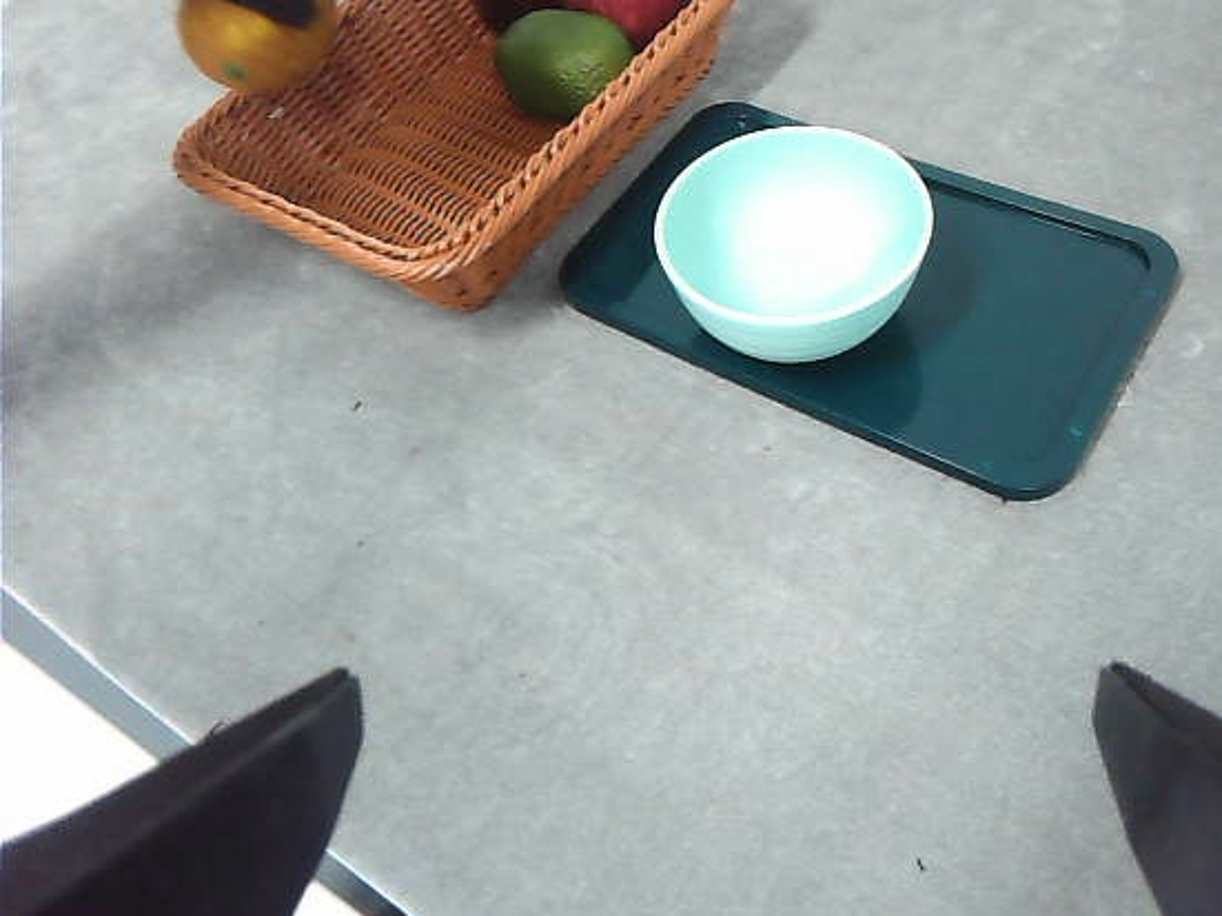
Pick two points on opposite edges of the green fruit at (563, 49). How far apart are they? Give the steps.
Real size ≈ 6.1 cm
Edges: (514, 99), (597, 16)
Size in the image = √((597 − 514)² + (99 − 16)²) = 117 px
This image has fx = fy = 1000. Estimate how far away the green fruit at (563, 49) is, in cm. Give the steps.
Depth = focal length × real size ÷ size in the image = 1000 × 6.1 ÷ 117 = 52.1 cm
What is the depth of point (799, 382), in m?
0.454
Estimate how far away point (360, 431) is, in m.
0.466
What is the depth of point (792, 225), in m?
0.479
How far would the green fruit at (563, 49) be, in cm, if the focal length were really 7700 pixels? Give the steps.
Depth = focal length × real size ÷ size in the image = 7700 × 6.1 ÷ 117 = 401.5 cm
